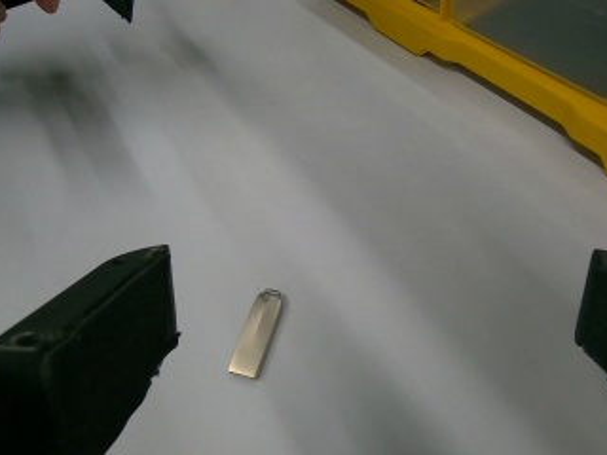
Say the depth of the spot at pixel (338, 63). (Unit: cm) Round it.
Roughly 29cm.

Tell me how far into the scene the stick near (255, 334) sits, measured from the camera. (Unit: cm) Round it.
It's roughly 18cm from the lens.

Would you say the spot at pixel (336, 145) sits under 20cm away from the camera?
No

